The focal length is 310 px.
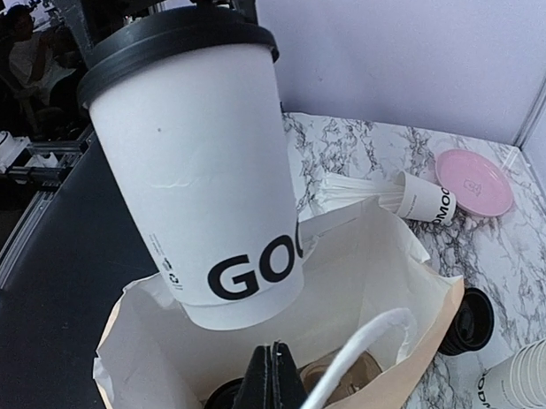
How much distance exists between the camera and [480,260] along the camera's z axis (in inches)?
18.63

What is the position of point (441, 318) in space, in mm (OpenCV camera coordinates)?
(97, 65, 149)

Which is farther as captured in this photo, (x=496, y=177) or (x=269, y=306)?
(x=496, y=177)

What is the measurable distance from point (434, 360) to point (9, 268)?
0.839 m

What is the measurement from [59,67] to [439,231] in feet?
7.686

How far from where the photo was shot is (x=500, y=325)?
1.279 feet

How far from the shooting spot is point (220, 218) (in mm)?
99

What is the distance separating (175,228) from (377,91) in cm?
75.3

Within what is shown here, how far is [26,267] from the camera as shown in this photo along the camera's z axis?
49.4 cm

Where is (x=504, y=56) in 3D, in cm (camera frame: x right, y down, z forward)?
(58.1, -37.0, 54.6)

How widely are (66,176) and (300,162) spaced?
1.940ft

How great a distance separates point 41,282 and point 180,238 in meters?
0.587

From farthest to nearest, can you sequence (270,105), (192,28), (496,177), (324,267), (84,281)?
(496,177)
(84,281)
(324,267)
(270,105)
(192,28)

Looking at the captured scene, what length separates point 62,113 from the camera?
172.5cm

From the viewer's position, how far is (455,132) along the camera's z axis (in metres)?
0.755

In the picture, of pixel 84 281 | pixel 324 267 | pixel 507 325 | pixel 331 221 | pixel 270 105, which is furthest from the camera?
pixel 84 281

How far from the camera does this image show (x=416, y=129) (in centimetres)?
72.2

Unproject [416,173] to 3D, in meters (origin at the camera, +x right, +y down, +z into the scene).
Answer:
(0.315, -0.068, 0.618)

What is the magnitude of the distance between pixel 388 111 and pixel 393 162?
0.199m

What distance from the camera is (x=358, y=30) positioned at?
60.7 centimetres

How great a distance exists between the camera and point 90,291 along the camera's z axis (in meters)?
0.465

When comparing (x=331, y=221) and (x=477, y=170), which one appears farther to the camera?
(x=477, y=170)

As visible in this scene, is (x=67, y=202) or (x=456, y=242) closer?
(x=456, y=242)
